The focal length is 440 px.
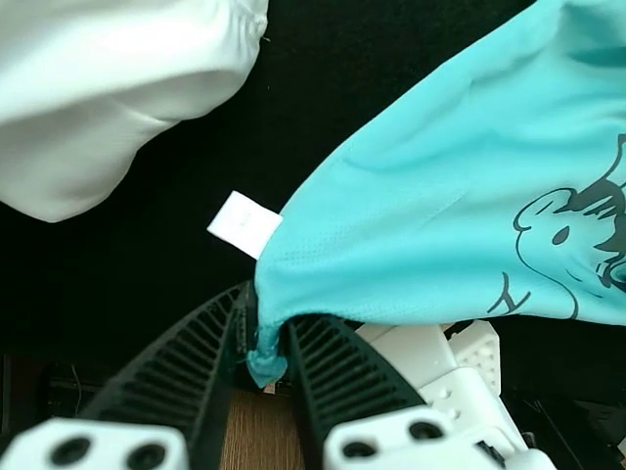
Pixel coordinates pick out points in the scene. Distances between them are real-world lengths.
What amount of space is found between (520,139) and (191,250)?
0.166 m

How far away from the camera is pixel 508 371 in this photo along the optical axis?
11.28 inches

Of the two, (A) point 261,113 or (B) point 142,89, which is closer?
(B) point 142,89

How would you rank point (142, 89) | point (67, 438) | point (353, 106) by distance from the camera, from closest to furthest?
point (67, 438), point (142, 89), point (353, 106)

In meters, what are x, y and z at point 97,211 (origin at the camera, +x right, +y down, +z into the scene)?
(-0.105, -0.009, 0.229)

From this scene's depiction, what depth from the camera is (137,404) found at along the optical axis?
8.3 centimetres

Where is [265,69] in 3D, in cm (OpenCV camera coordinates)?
(-1.6, -7.1, 19.8)

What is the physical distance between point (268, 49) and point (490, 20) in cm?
9.6

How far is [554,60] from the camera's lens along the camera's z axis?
0.179m

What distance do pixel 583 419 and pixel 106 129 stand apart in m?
0.334

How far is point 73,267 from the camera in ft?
0.798

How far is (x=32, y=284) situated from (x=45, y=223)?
40 mm

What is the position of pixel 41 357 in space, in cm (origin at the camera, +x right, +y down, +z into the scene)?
(-15.7, 7.8, 27.0)

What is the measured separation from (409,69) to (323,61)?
3.8 centimetres

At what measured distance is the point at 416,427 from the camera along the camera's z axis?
0.078 m

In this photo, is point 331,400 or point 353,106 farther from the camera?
point 353,106

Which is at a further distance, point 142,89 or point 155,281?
point 155,281

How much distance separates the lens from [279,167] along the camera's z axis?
0.218 meters

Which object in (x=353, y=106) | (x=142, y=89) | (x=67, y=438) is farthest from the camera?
(x=353, y=106)

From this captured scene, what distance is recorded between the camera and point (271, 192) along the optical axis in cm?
22.4

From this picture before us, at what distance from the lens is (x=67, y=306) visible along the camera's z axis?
0.833 ft

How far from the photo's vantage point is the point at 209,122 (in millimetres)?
209

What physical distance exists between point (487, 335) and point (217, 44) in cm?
21.8
